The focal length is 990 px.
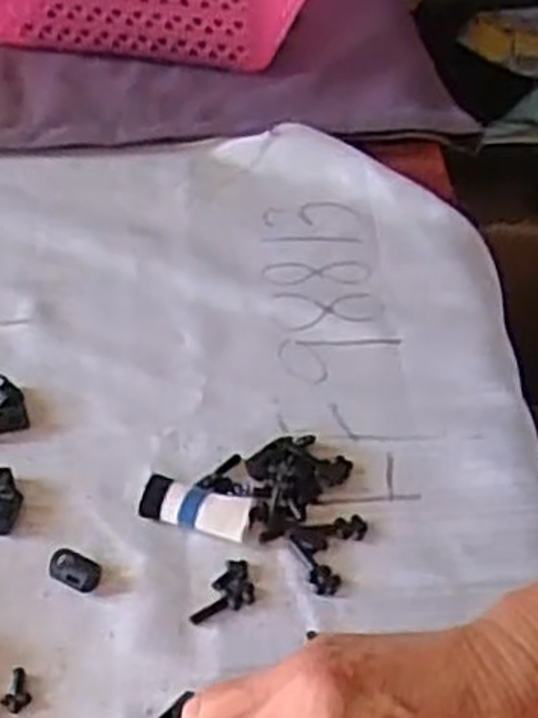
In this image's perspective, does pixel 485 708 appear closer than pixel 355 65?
Yes

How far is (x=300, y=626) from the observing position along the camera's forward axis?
382 millimetres

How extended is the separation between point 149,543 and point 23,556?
0.053 metres

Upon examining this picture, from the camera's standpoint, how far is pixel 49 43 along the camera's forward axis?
0.689 m

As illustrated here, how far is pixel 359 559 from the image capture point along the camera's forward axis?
1.314 feet

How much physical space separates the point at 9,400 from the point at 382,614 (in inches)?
7.85

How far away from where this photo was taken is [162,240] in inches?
21.94

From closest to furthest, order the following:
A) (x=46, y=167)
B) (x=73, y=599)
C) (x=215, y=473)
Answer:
(x=73, y=599)
(x=215, y=473)
(x=46, y=167)

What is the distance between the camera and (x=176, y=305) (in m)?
0.518

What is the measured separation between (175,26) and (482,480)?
373 millimetres

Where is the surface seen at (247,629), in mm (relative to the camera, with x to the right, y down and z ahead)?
(-8, 106, 380)

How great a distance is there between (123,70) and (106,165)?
98mm

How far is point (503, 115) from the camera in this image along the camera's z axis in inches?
32.87

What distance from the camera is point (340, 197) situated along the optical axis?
0.569 meters

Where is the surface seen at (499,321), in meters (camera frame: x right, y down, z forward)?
(0.114, -0.018, 0.496)

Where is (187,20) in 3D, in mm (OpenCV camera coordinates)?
(-52, -211, 636)

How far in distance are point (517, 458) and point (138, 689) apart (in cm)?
19.2

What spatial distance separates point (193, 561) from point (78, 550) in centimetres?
5.0

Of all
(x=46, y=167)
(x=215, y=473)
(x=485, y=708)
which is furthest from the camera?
(x=46, y=167)

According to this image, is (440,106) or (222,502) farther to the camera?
(440,106)

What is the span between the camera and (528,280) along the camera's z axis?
0.828m

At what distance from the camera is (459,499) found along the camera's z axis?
0.422 m
